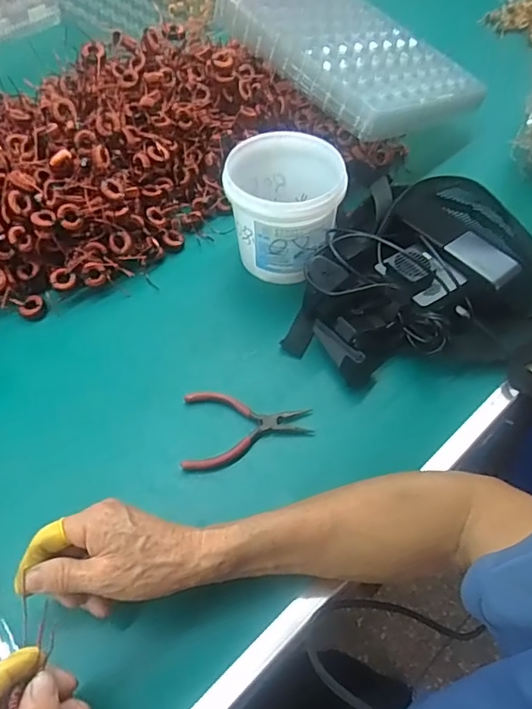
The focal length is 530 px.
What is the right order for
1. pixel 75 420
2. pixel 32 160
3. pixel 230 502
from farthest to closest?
pixel 32 160 > pixel 75 420 > pixel 230 502

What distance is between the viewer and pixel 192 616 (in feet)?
1.376

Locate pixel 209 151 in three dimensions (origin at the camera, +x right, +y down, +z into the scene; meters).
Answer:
(-0.070, -0.254, 0.679)

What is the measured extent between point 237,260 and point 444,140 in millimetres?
357

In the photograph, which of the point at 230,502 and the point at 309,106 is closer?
the point at 230,502

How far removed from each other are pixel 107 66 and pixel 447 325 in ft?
1.654

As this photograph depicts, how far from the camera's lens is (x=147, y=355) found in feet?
1.850

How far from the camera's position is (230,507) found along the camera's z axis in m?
0.454

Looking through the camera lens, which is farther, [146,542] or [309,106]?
[309,106]

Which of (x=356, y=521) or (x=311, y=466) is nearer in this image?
(x=356, y=521)

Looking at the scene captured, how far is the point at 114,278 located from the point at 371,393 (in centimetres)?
31.3

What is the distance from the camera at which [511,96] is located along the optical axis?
733mm

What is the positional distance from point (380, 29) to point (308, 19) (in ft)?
0.432

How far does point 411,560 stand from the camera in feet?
1.300

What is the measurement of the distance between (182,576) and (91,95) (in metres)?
0.556

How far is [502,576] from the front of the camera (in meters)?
0.297

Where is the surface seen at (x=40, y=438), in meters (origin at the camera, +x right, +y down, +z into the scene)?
(-0.213, 0.081, 0.516)

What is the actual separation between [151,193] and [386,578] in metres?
0.498

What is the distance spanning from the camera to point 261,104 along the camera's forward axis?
704 millimetres

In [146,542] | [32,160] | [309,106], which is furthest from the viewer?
[309,106]

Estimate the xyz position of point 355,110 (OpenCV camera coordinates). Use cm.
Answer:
(10.4, -28.0, 61.1)

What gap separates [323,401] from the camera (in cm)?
52.2

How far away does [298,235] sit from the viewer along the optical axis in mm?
556
